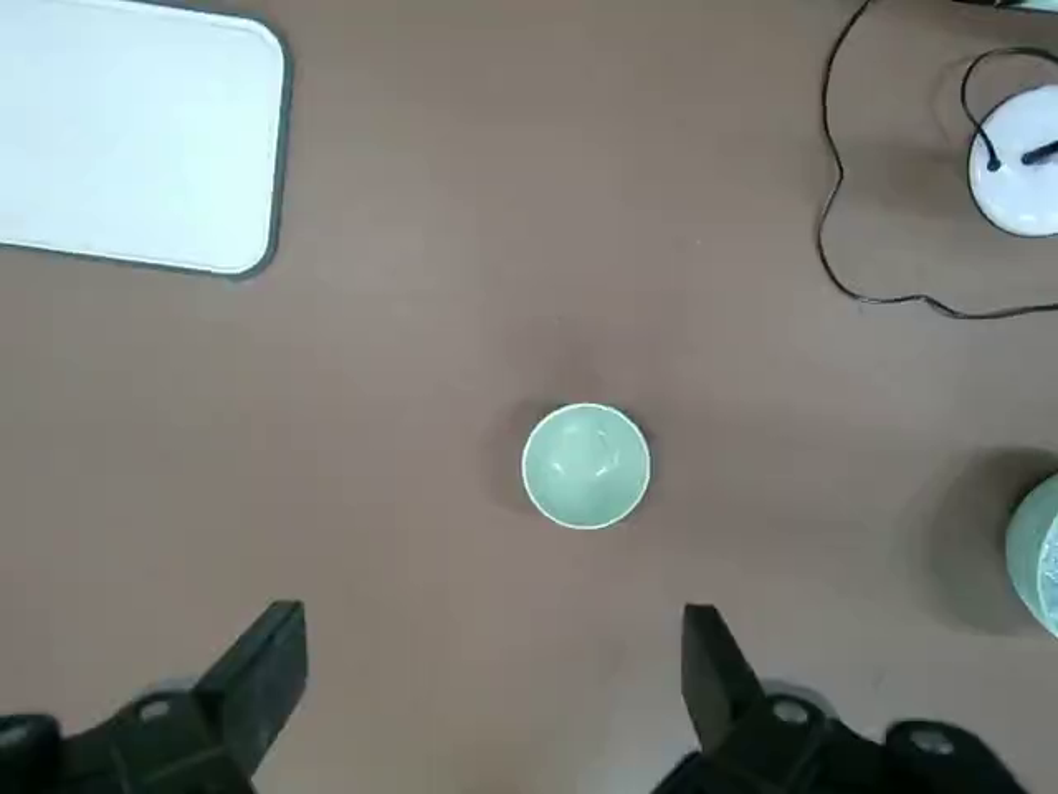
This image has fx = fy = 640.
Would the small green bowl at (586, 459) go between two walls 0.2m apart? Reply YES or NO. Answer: YES
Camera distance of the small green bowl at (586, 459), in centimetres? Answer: 64.3cm
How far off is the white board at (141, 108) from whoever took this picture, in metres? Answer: 0.611m
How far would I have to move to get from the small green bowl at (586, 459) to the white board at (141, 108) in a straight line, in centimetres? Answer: 54.8cm
